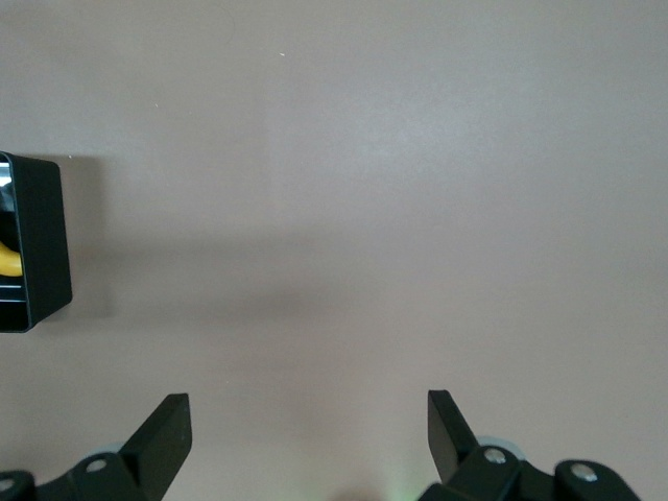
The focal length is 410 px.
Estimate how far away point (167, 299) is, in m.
0.64
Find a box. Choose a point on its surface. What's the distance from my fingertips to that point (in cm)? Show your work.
Where the fingertips would meet: pixel (310, 399), depth ≈ 16.4 cm
Box: pixel (42, 240), depth ≈ 56.3 cm
Forward = object depth − fingertip depth = 56.3 − 16.4 = 39.9 cm
Right of the fingertips ≈ -40.3 cm
Down from the fingertips ≈ -7.6 cm
Distance = √(forward² + right² + down²) = √(39.9² + (-40.3)² + (-7.6)²) = 57.2 cm
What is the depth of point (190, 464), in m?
0.69
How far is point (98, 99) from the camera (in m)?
0.59
